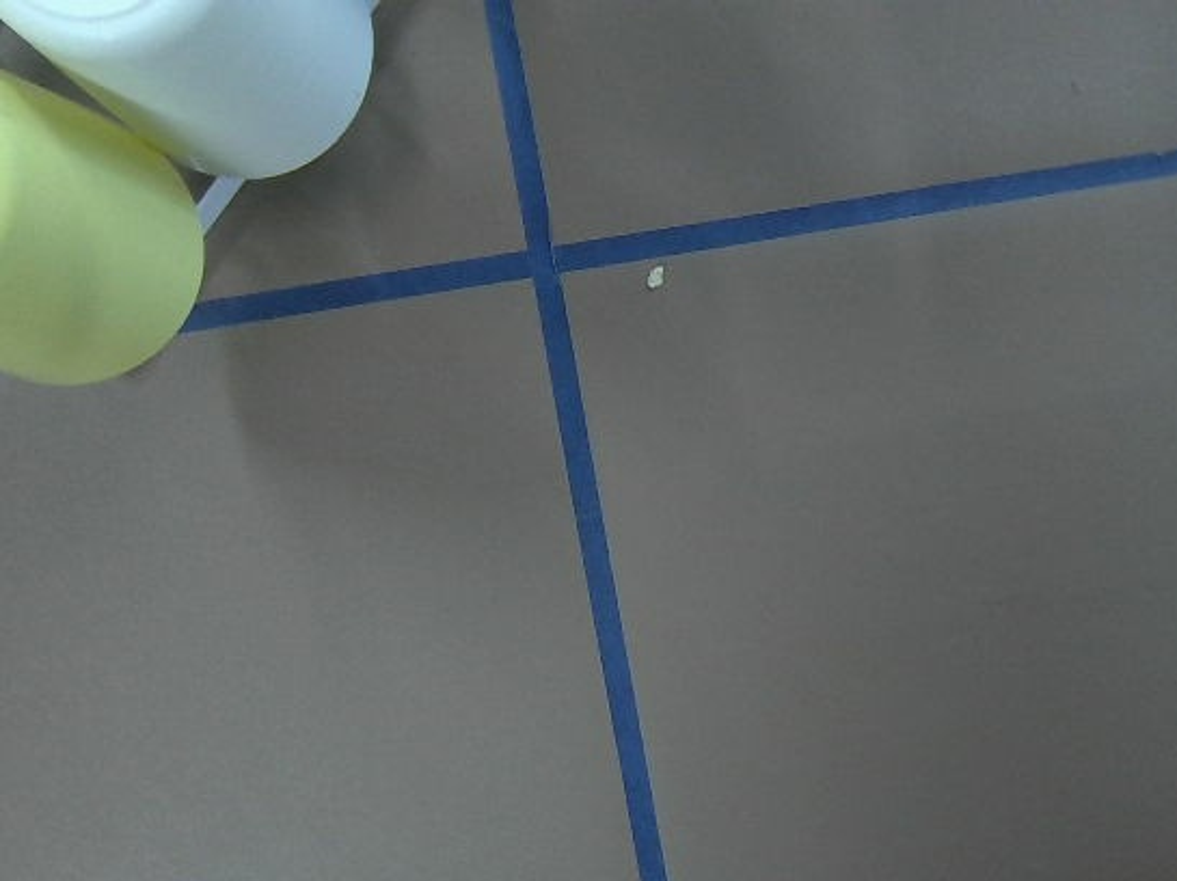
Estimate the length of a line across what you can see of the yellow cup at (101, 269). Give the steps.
Physical span ~ 6.7 cm
Edge pixels: (101, 117), (101, 378)
Span in pixels = 378 - 117 = 261 px
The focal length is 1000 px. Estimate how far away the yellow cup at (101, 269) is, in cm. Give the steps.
Depth = focal length * physical span / span in pixels = 1000 * 6.7 / 261 = 25.7 cm
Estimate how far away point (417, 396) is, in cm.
36.5
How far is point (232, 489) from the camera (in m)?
0.36
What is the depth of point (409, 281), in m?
0.36
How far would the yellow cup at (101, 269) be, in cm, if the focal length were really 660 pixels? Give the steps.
Depth = focal length * physical span / span in pixels = 660 * 6.7 / 261 = 16.9 cm
